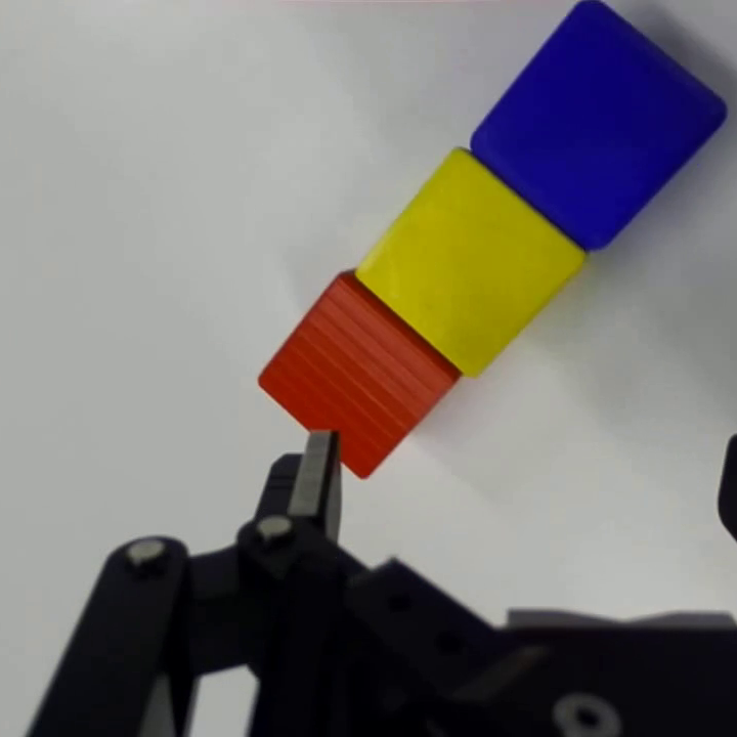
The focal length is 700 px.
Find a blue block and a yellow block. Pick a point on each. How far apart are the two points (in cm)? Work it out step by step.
Blue block: pixel (604, 116), depth ≈ 18.4 cm
Yellow block: pixel (468, 264), depth ≈ 20.3 cm
Gap in the image plane ≈ 5.0 cm
Depth gap = 20.3 − 18.4 = 1.9 cm
Distance = √(gap in the image plane² + depth gap²) = √(5.0² + 1.9²) = 5.3 cm
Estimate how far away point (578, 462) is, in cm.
25.8
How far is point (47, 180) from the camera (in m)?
0.298
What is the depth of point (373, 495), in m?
0.285
